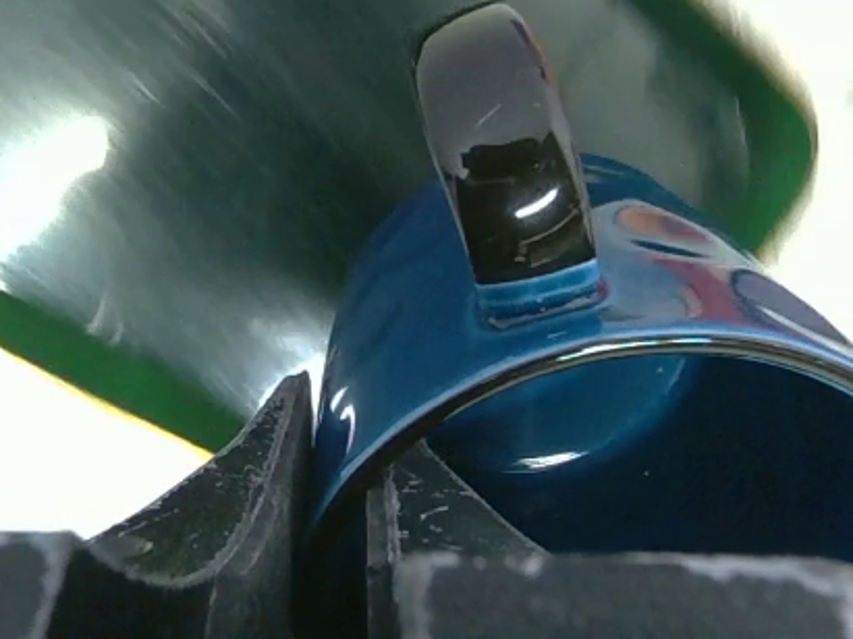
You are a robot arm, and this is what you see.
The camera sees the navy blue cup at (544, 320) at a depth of 4.0 inches.
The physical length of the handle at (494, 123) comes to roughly 1.5 inches.
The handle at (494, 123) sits 3.6 inches from the camera.
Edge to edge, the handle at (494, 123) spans 0.6 inches.
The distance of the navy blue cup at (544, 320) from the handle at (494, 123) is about 1.0 inches.
